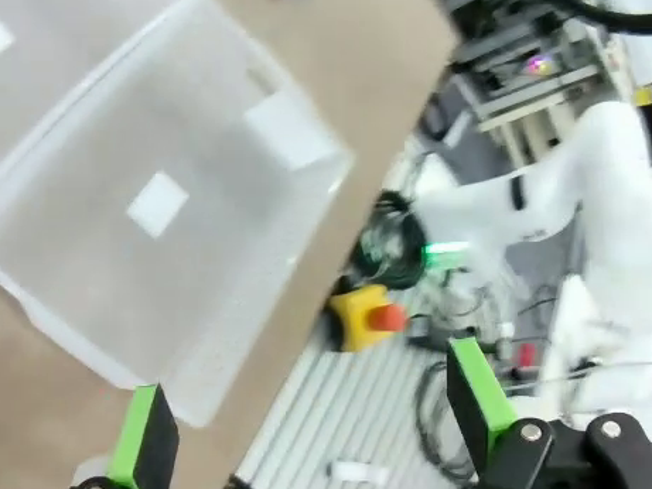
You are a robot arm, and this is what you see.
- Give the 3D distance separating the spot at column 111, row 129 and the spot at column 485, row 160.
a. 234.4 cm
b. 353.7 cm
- a. 234.4 cm
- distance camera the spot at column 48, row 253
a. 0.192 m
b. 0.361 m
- b. 0.361 m
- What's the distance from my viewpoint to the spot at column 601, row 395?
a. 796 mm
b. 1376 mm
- a. 796 mm
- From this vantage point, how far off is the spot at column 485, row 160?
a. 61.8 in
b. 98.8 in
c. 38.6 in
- b. 98.8 in
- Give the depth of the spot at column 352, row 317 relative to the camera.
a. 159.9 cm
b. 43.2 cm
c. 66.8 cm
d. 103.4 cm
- c. 66.8 cm
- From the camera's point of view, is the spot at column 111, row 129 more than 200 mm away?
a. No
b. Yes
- b. Yes
